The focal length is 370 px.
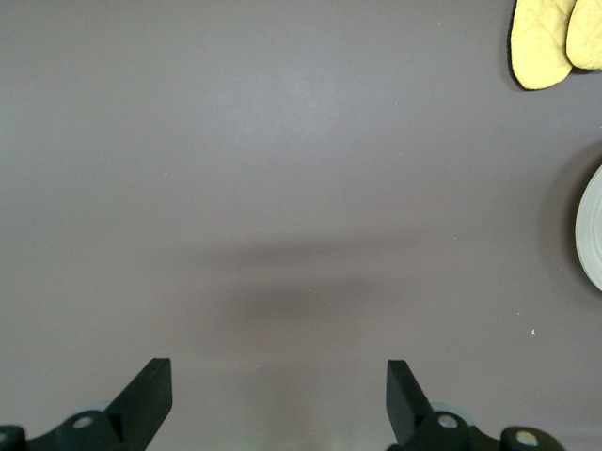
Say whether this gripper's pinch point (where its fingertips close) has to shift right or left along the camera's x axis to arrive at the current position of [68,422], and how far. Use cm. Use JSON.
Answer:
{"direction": "left", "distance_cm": 5.7}

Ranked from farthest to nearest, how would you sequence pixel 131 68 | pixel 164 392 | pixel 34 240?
1. pixel 34 240
2. pixel 131 68
3. pixel 164 392

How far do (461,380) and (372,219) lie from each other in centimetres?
33.4

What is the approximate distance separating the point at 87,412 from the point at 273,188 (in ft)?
1.575

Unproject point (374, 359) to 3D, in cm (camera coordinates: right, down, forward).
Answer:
(12.3, 22.5, 63.0)

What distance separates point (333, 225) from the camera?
583mm

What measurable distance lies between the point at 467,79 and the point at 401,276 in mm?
322

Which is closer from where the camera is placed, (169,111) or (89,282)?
(169,111)

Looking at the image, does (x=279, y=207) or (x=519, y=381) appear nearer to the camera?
(x=279, y=207)

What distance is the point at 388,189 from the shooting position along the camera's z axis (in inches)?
22.64

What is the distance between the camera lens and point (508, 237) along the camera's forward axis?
0.592m

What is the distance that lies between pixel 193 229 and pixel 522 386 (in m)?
0.635

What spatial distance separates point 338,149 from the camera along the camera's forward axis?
563mm

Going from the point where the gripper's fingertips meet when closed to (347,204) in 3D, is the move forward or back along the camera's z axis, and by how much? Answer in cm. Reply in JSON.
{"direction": "forward", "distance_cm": 41.3}

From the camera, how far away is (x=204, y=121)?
554 millimetres

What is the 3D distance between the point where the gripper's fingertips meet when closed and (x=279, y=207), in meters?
0.425

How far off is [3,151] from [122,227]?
8.36 inches

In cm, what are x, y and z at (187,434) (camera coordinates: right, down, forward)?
(-21.1, 37.3, 65.6)

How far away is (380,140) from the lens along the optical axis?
0.561 metres

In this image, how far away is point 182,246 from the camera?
1.933 feet

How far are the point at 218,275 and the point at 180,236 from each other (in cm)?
8.9

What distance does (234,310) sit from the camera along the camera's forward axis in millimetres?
609

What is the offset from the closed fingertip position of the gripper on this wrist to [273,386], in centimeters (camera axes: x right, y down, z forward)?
(-4.3, 21.4, 47.3)

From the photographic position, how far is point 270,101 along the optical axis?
549 millimetres

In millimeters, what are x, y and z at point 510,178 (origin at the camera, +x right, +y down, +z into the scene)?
(327, -82, 574)

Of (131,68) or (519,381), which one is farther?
(519,381)

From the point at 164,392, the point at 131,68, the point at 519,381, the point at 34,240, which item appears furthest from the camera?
the point at 519,381
